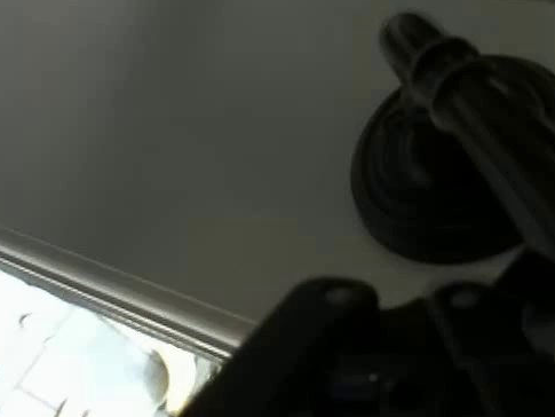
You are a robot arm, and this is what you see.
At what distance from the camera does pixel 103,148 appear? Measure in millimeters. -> 325 mm
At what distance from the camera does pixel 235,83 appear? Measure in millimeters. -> 314 mm
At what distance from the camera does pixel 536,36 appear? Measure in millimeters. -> 262 mm
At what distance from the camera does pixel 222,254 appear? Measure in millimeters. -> 265 mm
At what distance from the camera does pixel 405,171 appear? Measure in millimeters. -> 231 mm
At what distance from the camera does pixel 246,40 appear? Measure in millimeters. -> 327 mm
